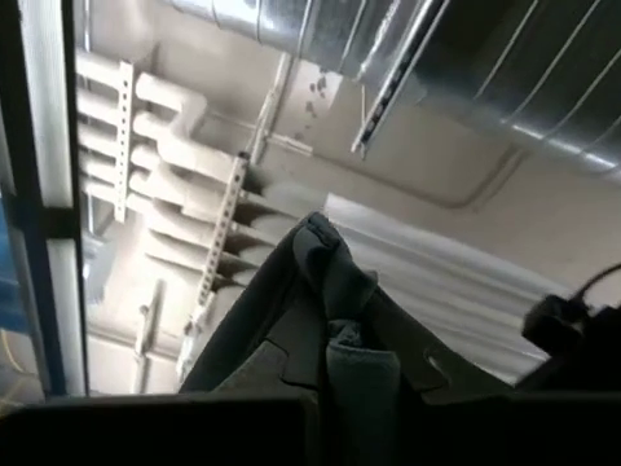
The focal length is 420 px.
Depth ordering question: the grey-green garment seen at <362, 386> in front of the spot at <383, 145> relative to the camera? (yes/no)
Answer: Yes
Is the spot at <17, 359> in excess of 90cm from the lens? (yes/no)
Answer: Yes
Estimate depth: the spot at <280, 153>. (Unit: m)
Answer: I'd say 1.355m.
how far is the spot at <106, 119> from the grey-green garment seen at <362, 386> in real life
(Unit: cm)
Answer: Just about 140.9cm.
